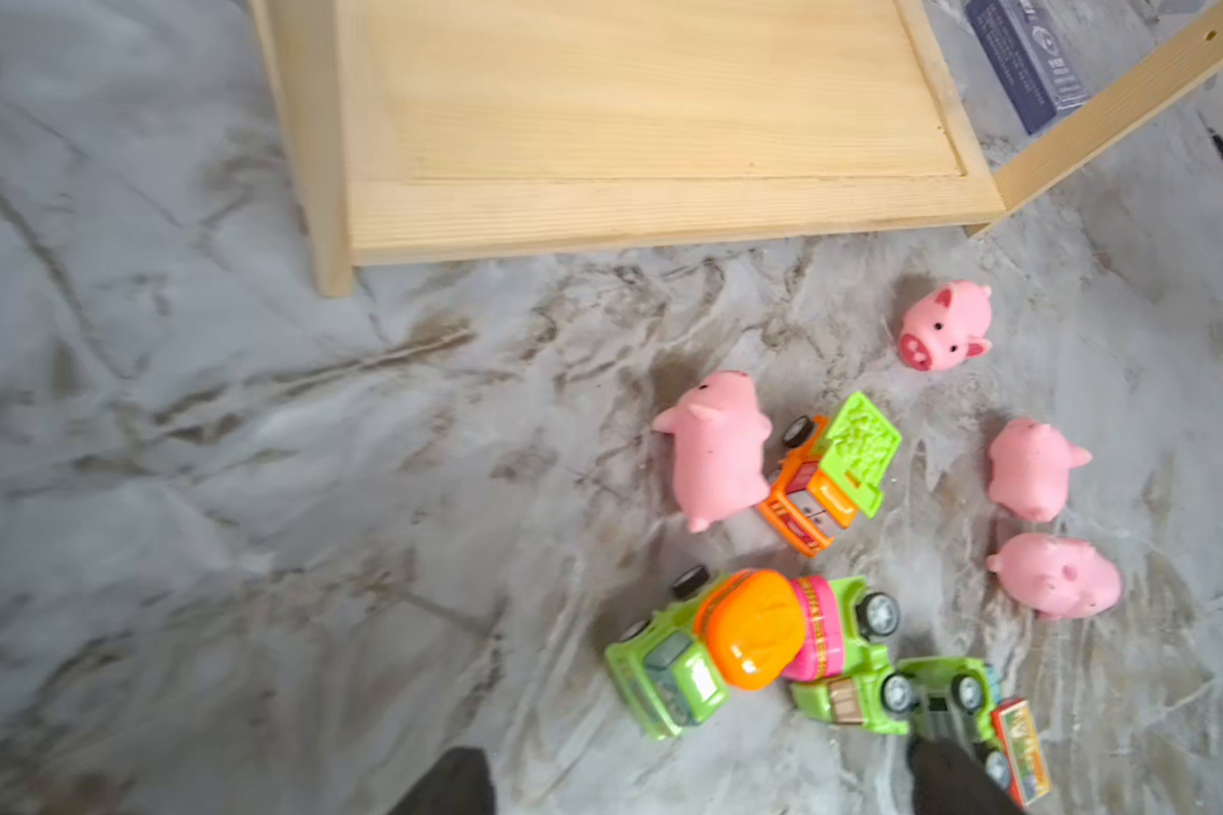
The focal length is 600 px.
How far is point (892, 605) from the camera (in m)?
0.193
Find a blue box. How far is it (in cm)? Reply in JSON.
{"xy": [1008, 15], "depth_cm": 36.9}
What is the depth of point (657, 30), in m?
0.222
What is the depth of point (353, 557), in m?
0.154
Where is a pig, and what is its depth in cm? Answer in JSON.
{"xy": [721, 429], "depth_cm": 18.2}
